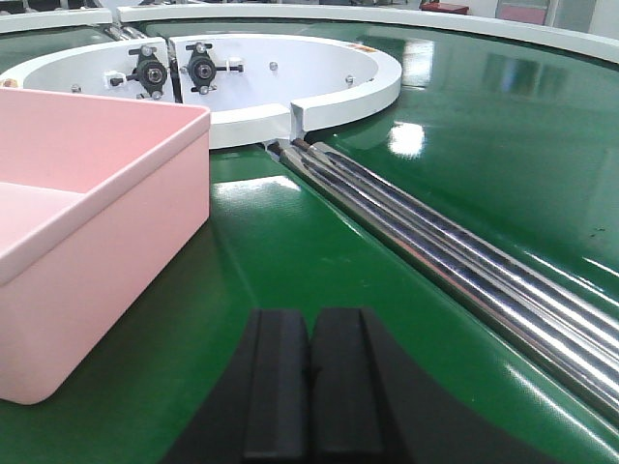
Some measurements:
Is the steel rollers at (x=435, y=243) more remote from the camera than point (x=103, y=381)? Yes.
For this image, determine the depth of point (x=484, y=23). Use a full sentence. From where the picture was taken, point (x=484, y=23) is about 128.5 cm away.
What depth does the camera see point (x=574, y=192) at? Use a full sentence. The distance from the camera to point (x=574, y=192) is 49.4 cm.
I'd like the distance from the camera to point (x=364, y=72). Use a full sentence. Measured from the camera, point (x=364, y=72) is 88.0 cm away.
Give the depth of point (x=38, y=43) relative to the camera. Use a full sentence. Point (x=38, y=43) has a depth from the camera of 115.3 cm.
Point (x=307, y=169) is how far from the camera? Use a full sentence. The distance between the lens and point (x=307, y=169) is 54.2 cm.
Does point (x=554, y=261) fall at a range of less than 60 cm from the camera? Yes.
